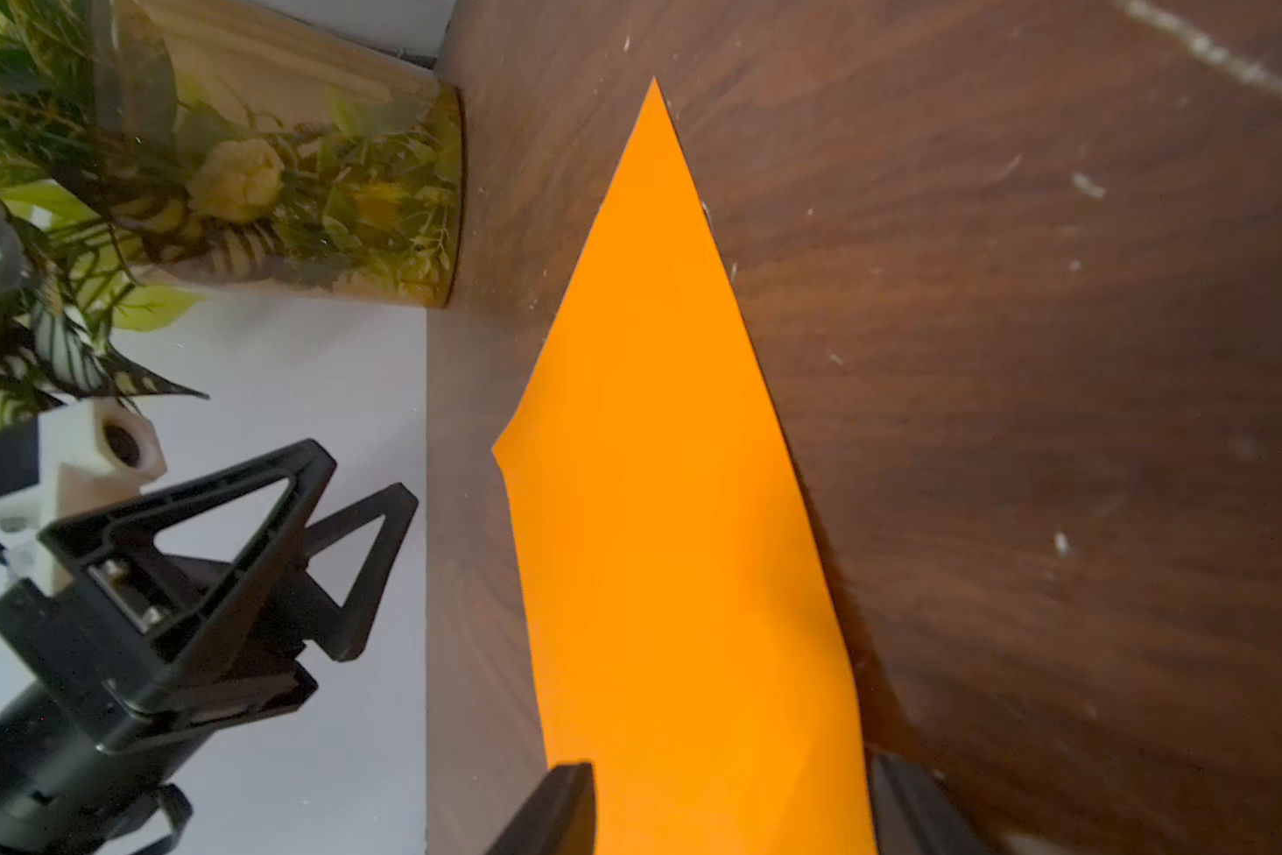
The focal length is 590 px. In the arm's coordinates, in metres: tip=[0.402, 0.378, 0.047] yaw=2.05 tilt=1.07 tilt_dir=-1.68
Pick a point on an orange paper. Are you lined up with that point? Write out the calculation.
Orange paper: at (691, 663)
Going straight down, the gripper lands at: (832, 760)
Error right in the image: about -0.048 m
Error up in the image: about 0.006 m
Image right, in the arm's axes = (cos(yaw), sin(yaw)) = (cos(2.05), sin(2.05)) = (-0.461, 0.887)
Image up, in the arm's axes = (-sin(yaw), cos(yaw)) = (-0.887, -0.461)
Move = error right * image right + error up * image up = -0.048 * (-0.461, 0.887) + 0.006 * (-0.887, -0.461) = (0.017, -0.045) m
Target = tip + move = (0.402, 0.378) + (0.017, -0.045) = (0.419, 0.333) m
Distance to move = sqrt(0.017^2 + (-0.045)^2) = 0.048 m
Lined up (within 0.02 m)? 0.048 >= 0.02, so no
